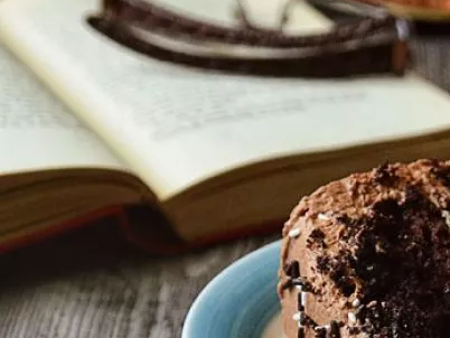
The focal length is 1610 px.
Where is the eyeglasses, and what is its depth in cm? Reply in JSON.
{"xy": [246, 36], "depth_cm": 68.0}
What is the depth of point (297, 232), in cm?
46.9
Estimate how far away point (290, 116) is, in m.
0.610
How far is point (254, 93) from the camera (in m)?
0.637
